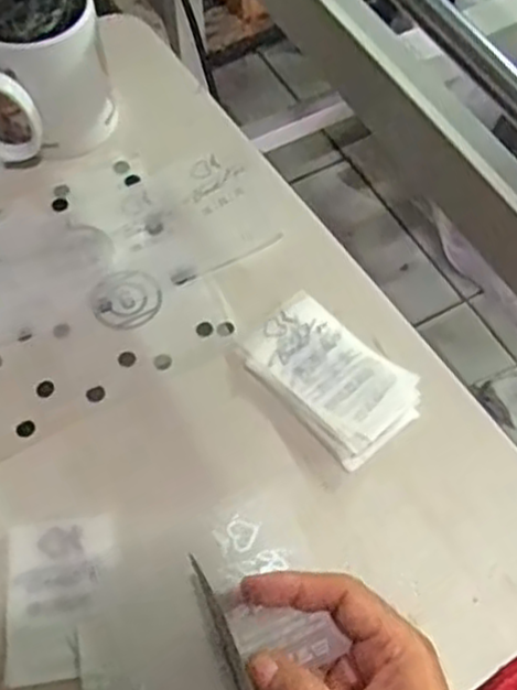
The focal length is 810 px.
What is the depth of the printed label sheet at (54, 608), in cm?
43.0
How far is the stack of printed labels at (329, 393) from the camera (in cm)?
49.2
